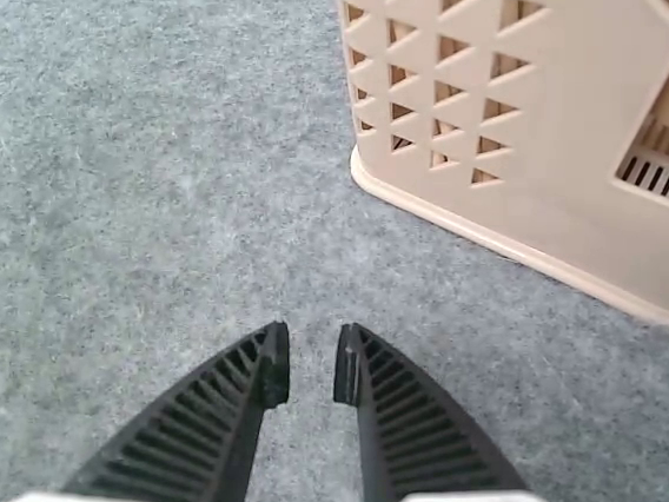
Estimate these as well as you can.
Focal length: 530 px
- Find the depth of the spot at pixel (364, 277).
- Looks like 20.1cm.
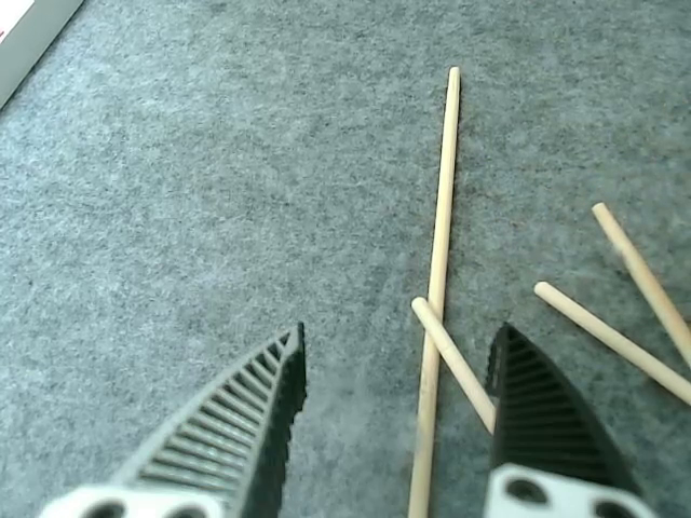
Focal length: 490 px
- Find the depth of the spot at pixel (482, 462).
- Looks like 15.4cm.
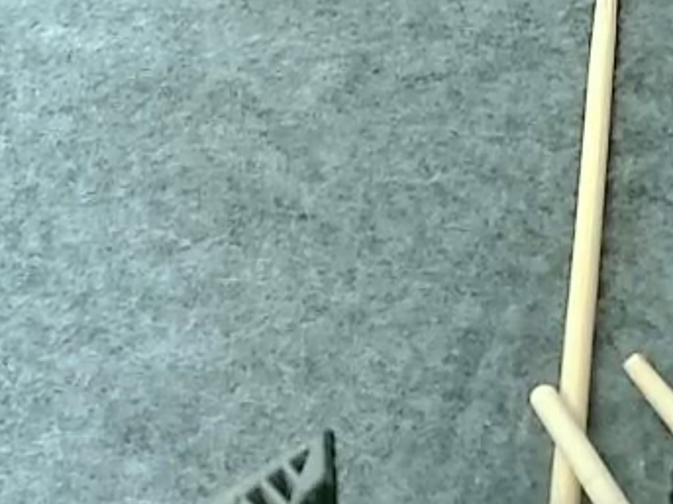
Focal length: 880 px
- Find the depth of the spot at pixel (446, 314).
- Looks like 18.8cm.
